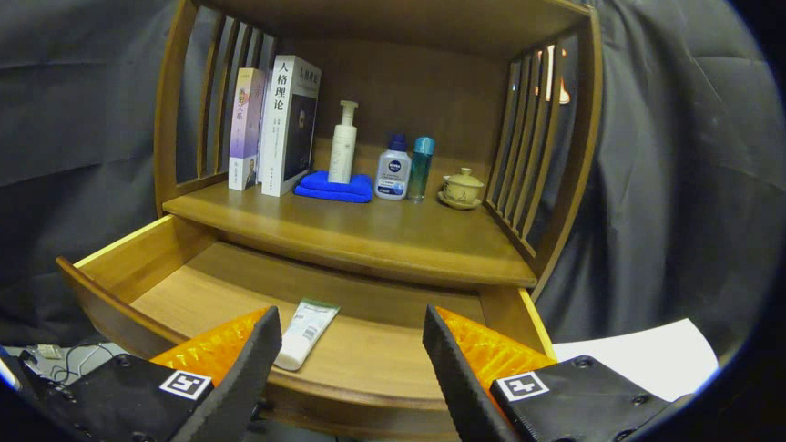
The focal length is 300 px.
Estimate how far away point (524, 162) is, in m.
0.446
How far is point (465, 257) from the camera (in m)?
0.344
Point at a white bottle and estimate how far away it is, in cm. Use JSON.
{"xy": [342, 130], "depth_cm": 54.5}
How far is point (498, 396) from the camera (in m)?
0.060
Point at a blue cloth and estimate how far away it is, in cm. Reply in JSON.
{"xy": [314, 185], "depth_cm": 51.3}
